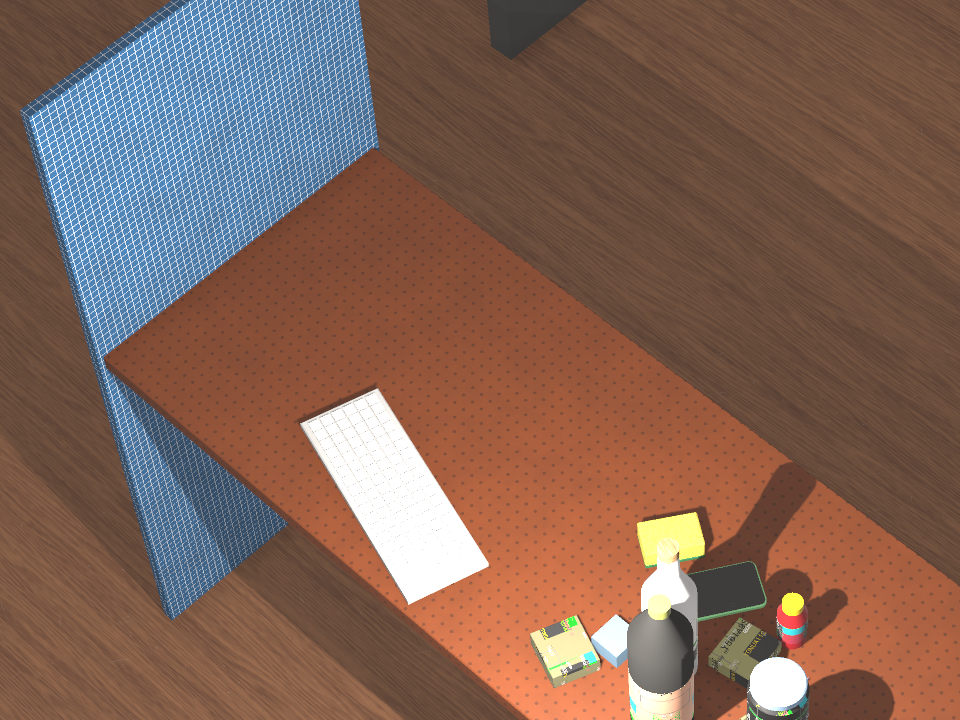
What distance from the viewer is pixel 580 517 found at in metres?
4.209

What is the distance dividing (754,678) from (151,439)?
49.01 inches

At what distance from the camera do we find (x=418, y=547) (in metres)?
4.175

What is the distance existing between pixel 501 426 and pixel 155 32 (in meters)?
0.780

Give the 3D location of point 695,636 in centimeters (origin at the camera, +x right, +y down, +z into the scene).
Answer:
(29.5, 37.8, 396.3)

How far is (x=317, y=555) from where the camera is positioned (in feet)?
16.755

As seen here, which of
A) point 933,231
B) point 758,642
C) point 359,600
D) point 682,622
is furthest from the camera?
point 933,231

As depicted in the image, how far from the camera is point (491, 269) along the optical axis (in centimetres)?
449.2

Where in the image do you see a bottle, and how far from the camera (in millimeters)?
[660,663], 3786 millimeters

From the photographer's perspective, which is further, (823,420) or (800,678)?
(823,420)

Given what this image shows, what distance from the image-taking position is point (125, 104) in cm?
412.3

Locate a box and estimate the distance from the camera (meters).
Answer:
(565,651), 4.042 meters

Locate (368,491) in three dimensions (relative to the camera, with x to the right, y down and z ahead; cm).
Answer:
(-16.3, 19.2, 423.9)

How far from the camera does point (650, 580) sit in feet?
12.738

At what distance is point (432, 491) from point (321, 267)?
47.5cm

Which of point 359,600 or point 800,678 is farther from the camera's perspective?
point 359,600

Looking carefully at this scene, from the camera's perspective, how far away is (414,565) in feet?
13.652

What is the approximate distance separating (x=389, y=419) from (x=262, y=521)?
0.826 meters

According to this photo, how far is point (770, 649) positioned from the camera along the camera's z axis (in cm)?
402.6
